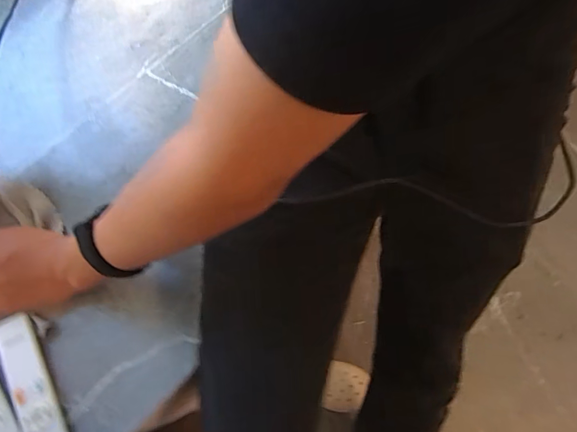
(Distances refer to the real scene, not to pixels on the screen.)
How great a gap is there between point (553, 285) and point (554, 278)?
2.2cm

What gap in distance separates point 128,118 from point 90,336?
27.1 centimetres

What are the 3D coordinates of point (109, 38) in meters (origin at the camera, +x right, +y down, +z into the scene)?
(-0.252, -0.244, 0.516)

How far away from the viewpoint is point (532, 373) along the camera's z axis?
96.5 cm

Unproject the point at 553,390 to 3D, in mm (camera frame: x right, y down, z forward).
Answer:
(635, 431, 953)

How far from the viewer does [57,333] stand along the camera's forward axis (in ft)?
1.136

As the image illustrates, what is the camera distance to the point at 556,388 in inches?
37.59

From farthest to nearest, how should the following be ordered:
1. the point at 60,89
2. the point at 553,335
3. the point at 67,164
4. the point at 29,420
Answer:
the point at 553,335 > the point at 60,89 > the point at 67,164 > the point at 29,420

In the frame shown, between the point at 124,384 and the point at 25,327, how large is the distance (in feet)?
0.378

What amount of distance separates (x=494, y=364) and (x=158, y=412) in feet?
2.994

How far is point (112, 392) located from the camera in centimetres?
33.4

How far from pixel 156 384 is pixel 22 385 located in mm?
125

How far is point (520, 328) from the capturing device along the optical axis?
99.8 cm

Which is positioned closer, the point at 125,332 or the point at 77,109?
the point at 125,332

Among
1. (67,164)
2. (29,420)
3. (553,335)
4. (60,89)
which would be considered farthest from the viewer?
(553,335)

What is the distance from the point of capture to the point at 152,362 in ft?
1.145

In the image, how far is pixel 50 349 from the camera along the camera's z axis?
1.104 feet

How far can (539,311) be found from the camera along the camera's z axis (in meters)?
1.020

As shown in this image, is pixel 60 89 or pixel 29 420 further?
pixel 60 89

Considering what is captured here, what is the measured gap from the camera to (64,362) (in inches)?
13.21

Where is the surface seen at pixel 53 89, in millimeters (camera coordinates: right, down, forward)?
(-314, -167, 480)

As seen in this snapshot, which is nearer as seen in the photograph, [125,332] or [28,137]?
[125,332]

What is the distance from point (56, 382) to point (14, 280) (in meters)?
0.109
